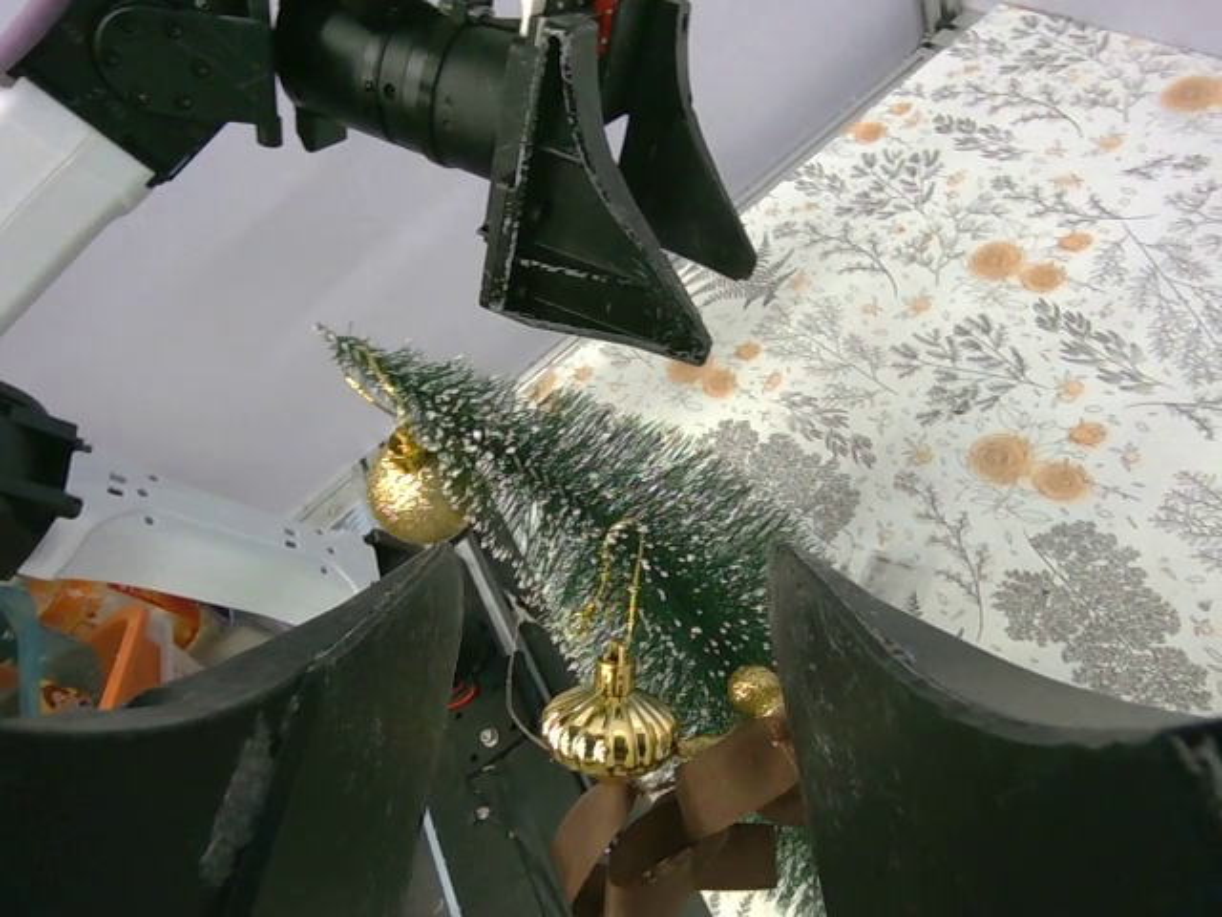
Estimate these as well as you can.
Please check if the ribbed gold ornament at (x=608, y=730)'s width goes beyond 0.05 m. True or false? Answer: False.
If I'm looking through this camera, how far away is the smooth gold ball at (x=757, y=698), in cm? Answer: 20.6 cm.
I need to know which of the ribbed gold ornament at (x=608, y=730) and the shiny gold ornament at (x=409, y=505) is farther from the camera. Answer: The shiny gold ornament.
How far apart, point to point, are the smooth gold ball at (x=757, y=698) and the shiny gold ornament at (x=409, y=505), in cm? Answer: 12.2 cm.
